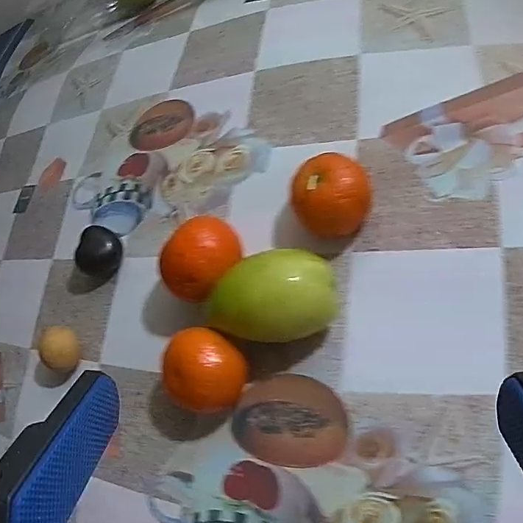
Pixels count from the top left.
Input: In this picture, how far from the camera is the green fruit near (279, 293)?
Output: 16.8 cm
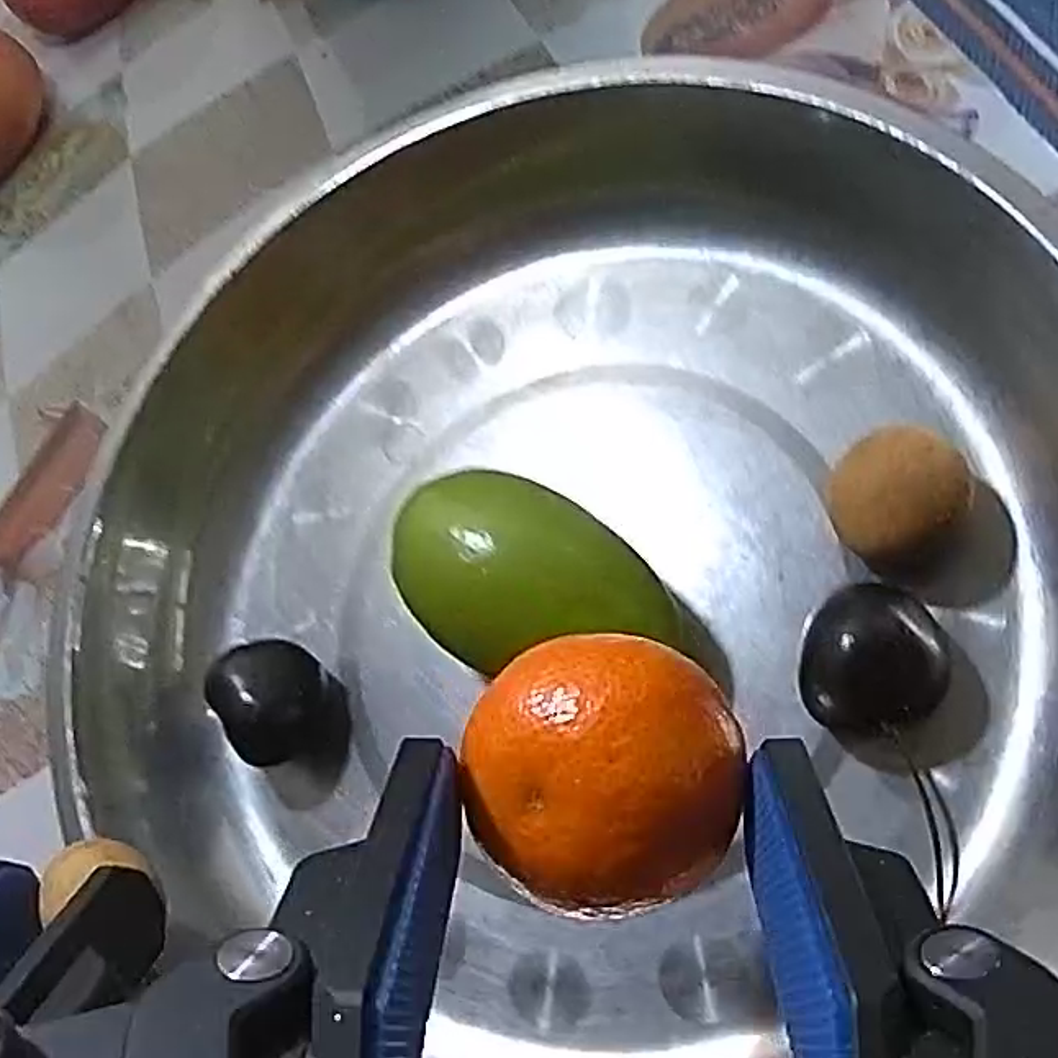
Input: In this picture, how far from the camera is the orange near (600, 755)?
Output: 11.1 cm
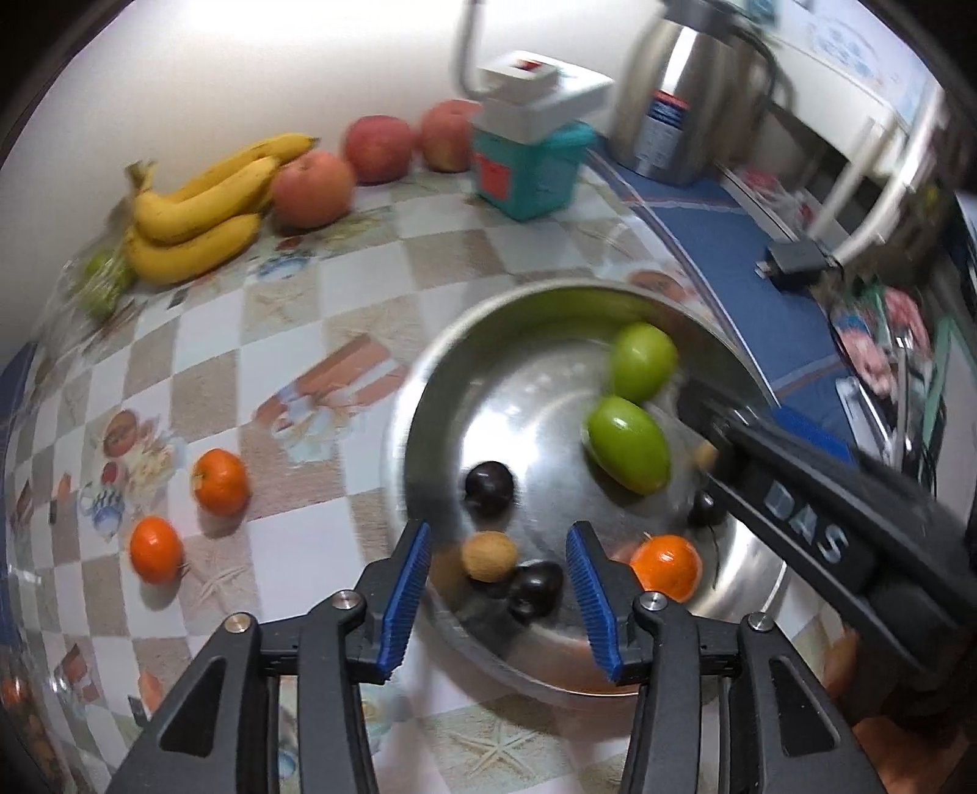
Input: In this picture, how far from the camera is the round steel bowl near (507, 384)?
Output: 21.6 cm
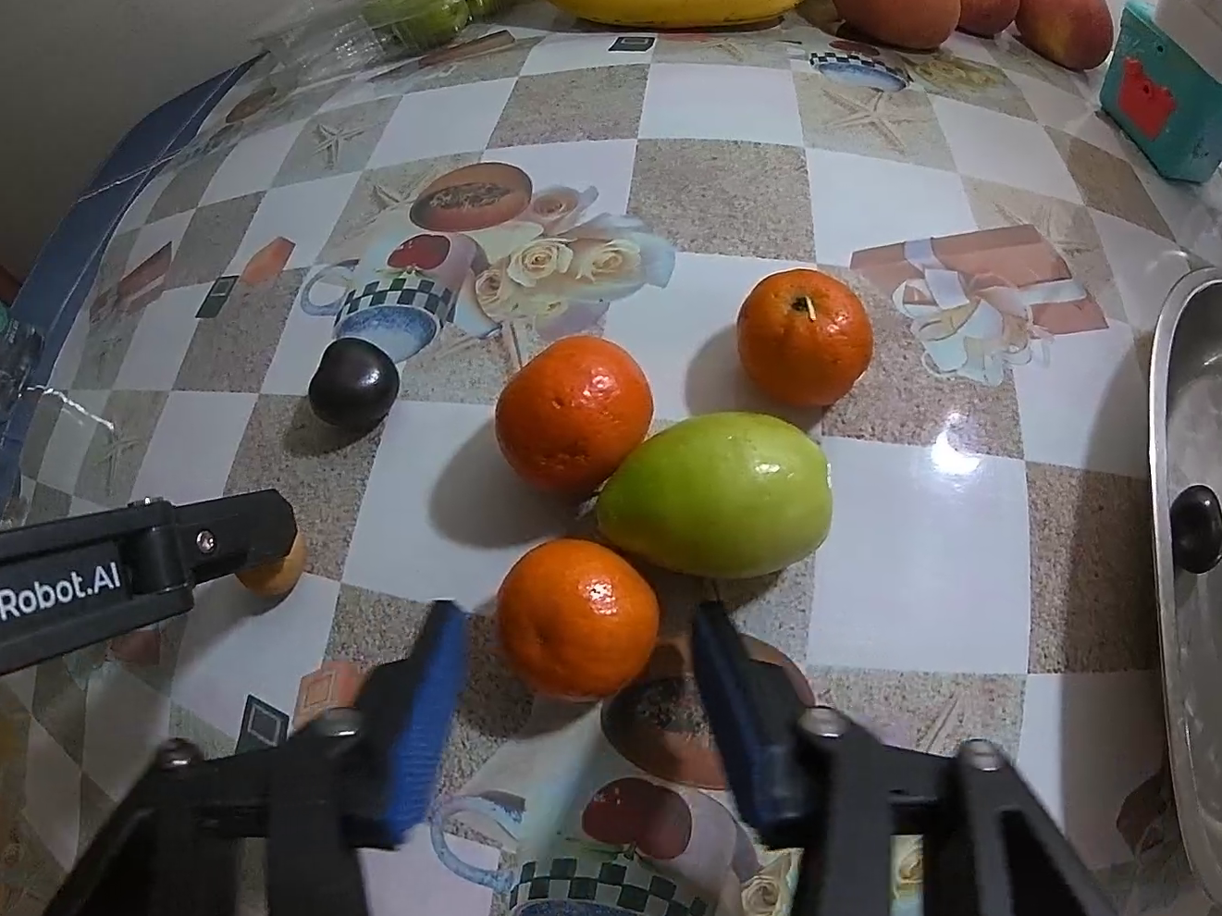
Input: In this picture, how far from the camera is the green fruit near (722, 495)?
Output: 11.1 cm
